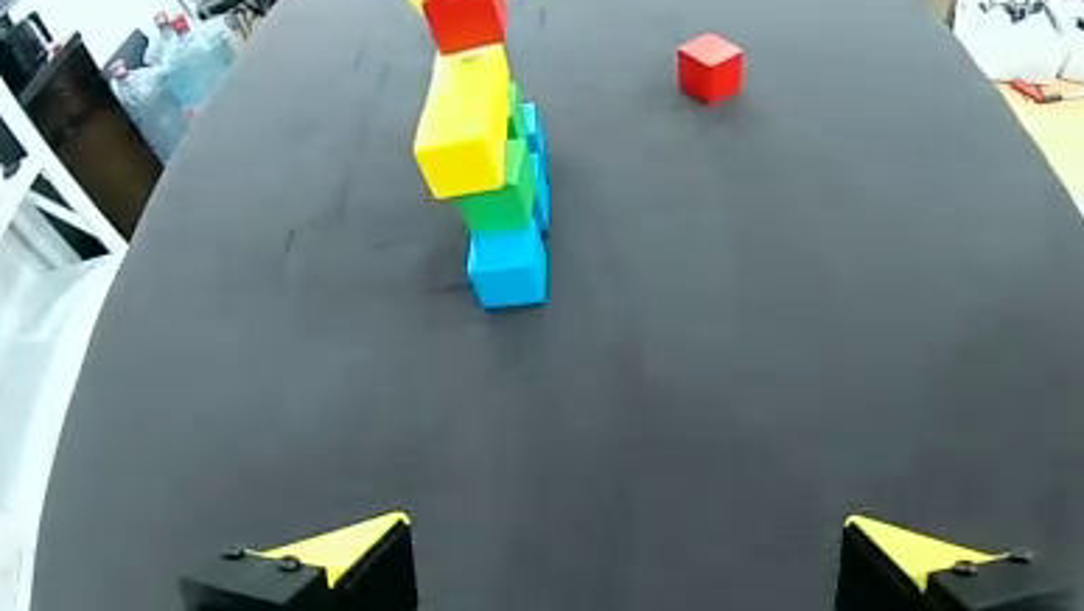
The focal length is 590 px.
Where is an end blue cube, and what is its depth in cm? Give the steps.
Position in the image: (505, 262)
Endpoints: (468, 273), (543, 265)
Apparent size = sqrt((543 - 468)^2 + (273 - 265)^2) = 75 px
True size: about 3.5 cm
Depth = focal length * true size / apparent size = 590 * 3.5 / 75 = 27.5 cm
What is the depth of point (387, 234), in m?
0.319
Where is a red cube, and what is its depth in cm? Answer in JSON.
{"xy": [463, 4], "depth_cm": 22.2}
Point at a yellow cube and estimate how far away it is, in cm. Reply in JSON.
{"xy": [463, 127], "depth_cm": 22.7}
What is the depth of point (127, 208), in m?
1.332
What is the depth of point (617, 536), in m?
0.220
